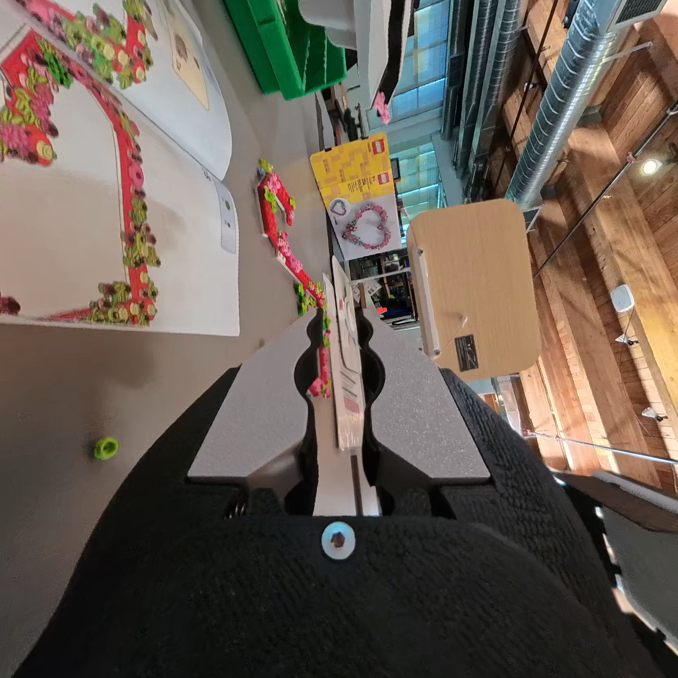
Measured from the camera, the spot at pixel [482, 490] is 6.2 cm away.
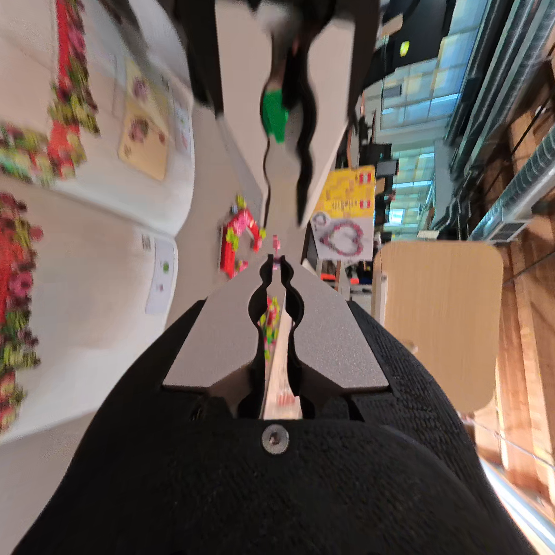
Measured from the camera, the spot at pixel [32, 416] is 11.7 cm away.
